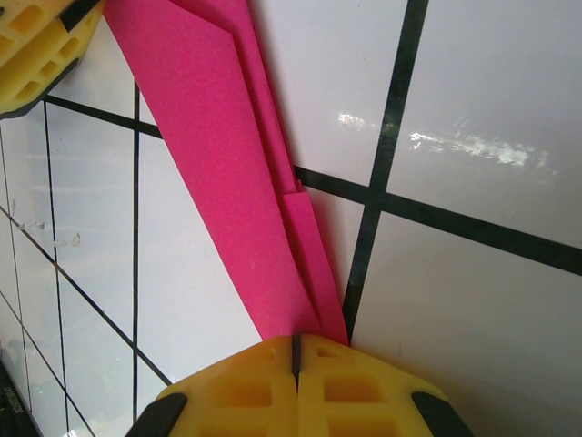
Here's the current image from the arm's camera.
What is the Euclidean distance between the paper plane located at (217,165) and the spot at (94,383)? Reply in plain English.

About 18.7 centimetres, straight-line.

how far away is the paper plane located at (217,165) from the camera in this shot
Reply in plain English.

9.8 centimetres from the camera.

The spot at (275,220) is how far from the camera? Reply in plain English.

Estimated at 8.8 centimetres.

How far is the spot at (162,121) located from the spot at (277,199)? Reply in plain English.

~5.5 centimetres

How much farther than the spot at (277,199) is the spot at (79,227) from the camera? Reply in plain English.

That's about 9.9 centimetres.

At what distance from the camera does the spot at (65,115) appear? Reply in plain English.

Roughly 17.6 centimetres.

